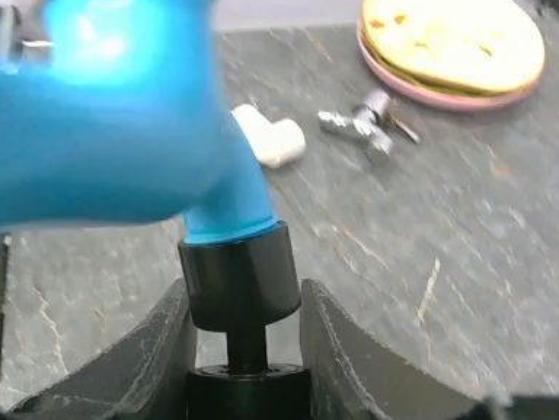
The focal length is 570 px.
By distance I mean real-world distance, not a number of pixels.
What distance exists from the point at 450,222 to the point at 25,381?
353 millimetres

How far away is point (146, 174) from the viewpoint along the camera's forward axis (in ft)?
0.30

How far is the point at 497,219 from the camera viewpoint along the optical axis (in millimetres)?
500

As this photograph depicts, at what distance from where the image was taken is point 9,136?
2.85 inches

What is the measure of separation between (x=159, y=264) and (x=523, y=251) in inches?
11.74

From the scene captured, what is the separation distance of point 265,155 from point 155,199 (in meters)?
0.40

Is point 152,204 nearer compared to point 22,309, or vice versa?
point 152,204

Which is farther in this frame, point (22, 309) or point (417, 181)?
point (417, 181)

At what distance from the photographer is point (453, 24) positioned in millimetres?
646

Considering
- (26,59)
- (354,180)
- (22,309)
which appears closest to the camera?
(22,309)

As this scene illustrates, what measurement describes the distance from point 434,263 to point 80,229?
283 mm

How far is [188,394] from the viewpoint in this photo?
7.9 cm

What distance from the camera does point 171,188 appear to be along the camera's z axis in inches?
3.82

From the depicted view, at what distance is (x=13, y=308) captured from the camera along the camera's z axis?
39.3cm

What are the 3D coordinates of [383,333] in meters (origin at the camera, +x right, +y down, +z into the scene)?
(0.075, 0.089, 0.413)

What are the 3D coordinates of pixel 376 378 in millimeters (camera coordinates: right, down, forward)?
(14, 25, 84)

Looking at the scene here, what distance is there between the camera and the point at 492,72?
0.59 m

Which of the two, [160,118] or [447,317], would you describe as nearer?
[160,118]

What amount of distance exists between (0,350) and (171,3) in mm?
350

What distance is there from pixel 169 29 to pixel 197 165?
0.02m

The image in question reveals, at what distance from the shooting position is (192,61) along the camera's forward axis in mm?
100

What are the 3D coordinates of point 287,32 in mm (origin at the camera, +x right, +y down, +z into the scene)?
(9, -205, 664)

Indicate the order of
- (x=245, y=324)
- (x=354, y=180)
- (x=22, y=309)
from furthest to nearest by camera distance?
(x=354, y=180)
(x=22, y=309)
(x=245, y=324)
